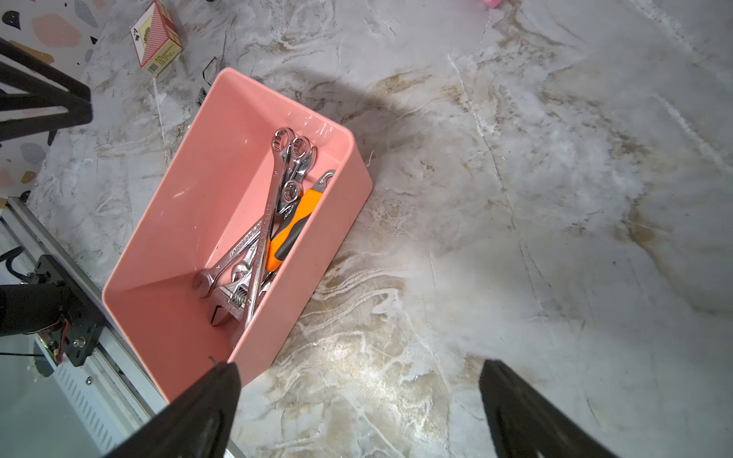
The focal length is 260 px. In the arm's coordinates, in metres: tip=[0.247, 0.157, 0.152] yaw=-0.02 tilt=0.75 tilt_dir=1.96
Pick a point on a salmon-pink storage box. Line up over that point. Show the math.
Salmon-pink storage box: at (207, 204)
Going straight down, the gripper lands at: (417, 325)
Offset right in the picture: about -0.210 m
Offset up in the picture: about 0.109 m
Picture right, in the arm's axes = (cos(yaw), sin(yaw)) = (cos(-0.02), sin(-0.02)) = (1.000, -0.020)
Picture up, in the arm's axes = (-sin(yaw), cos(yaw)) = (0.020, 1.000)
Move = offset right * picture right + offset up * picture up = -0.210 * (1.000, -0.020) + 0.109 * (0.020, 1.000) = (-0.208, 0.113) m
New position = tip + move = (0.247, 0.157) + (-0.208, 0.113) = (0.039, 0.270) m
Distance to move = sqrt((-0.208)^2 + 0.113^2) = 0.237 m
Lined up before moving (within 0.02 m)? 0.237 >= 0.02, so no
